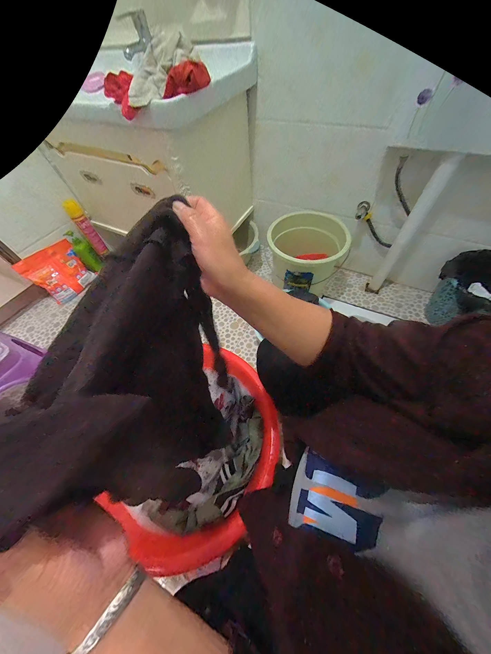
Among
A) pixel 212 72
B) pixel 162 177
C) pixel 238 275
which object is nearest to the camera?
pixel 238 275

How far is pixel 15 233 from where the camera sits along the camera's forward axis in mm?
947

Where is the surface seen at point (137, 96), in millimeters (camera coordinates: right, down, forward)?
(-262, -559, 527)

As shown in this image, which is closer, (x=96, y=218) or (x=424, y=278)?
(x=424, y=278)

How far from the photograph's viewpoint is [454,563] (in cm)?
13.2

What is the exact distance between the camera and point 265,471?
560mm

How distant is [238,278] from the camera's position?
249 mm

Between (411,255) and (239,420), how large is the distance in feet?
3.215

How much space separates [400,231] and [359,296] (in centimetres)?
30.1

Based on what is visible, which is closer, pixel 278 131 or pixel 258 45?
pixel 258 45

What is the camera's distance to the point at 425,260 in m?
0.931

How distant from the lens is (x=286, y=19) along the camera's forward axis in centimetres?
57.6

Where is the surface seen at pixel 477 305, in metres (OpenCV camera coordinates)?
(0.839, -0.079, 0.787)

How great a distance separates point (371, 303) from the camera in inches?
39.68

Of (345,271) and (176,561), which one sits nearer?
(176,561)

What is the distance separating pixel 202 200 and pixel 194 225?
4.7 centimetres

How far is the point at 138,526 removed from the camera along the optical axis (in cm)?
49.7

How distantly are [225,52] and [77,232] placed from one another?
0.968 m

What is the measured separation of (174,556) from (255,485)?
22.4 centimetres

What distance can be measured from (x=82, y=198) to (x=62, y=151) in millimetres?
212

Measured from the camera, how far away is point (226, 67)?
2.498 feet

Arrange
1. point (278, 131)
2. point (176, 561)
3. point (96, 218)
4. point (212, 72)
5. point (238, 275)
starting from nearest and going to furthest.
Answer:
1. point (238, 275)
2. point (176, 561)
3. point (212, 72)
4. point (278, 131)
5. point (96, 218)

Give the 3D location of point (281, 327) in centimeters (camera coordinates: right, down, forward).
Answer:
(4.8, 0.1, 28.9)
